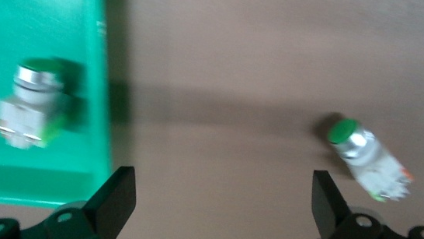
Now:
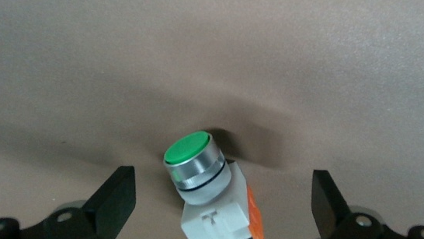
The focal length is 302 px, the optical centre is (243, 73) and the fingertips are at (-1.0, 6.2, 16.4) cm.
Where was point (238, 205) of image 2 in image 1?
[388, 158]
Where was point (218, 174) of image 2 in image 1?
[368, 143]
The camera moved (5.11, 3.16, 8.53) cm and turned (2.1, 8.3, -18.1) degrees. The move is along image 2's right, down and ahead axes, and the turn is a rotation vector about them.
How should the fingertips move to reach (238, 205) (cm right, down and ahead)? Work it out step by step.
In image 1: (388, 158)
Lens distortion: small
Corrected for the turn = (388, 158) rotated by (-2.1, -8.3, 18.1) degrees = (306, 198)
Parallax in x = 306 - 238 = 68 px
Pixels from centre = 306 - 243 = 63 px
Depth = (focal length * move right - pixels from centre * move ahead) / parallax = (302 * 5.11 - 63 * 8.53) / 68 = (1543.22 - 537.39) / 68 = 1005.83 / 68 = 14.8 cm
Right of the camera = (x - centre x) * depth / focal length = (238 - 243) * 14.8 / 302 = -0.2 cm
Down from the camera = (y - centre y) * depth / focal length = (205 - 73) * 14.8 / 302 = 6.5 cm
From the fingertips = (right, down, depth) - fingertips = (-0.2, 6.5, 14.8) - (-1.0, 6.2, 16.4) = (0.8, 0.3, -1.6) cm
If I closed now, would that point be between the fingertips? yes
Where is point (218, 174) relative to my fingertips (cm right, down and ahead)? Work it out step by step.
In image 1: (368, 143)
Lens distortion: small
Corrected for the turn = (368, 143) rotated by (-2.1, -8.3, 18.1) degrees = (293, 179)
Parallax in x = 293 - 218 = 75 px
Pixels from centre = 293 - 243 = 50 px
Depth = (focal length * move right - pixels from centre * move ahead) / parallax = (302 * 5.11 - 50 * 8.53) / 75 = (1543.22 - 426.5) / 75 = 1116.72 / 75 = 14.9 cm
Right of the camera = (x - centre x) * depth / focal length = (218 - 243) * 14.9 / 302 = -1.2 cm
Down from the camera = (y - centre y) * depth / focal length = (174 - 73) * 14.9 / 302 = 5.0 cm
From the fingertips = (right, down, depth) - fingertips = (-1.2, 5.0, 14.9) - (-1.0, 6.2, 16.4) = (-0.2, -1.2, -1.5) cm
If I closed now, would that point be between the fingertips? maybe
